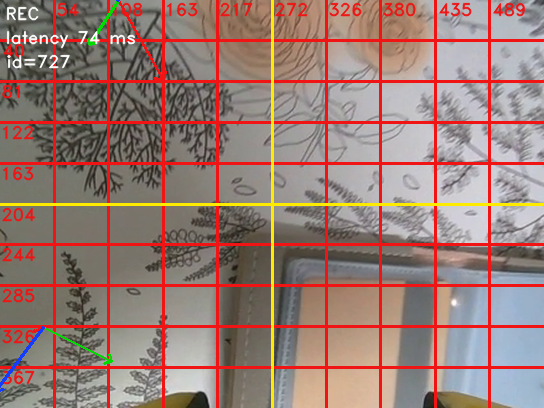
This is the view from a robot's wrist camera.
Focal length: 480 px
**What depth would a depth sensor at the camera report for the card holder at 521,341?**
16.6 cm

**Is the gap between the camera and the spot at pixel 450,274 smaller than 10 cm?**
no

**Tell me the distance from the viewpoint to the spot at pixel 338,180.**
14.7 cm

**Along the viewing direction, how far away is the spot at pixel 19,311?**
11.4 cm

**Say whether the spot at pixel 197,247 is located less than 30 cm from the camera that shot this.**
yes

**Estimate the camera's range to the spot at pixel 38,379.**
11.6 cm

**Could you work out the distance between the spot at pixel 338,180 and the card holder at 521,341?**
9.2 cm

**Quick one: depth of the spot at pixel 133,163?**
12.4 cm

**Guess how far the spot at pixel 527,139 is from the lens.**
17.9 cm

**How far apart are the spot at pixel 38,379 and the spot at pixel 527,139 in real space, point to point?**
17.9 cm

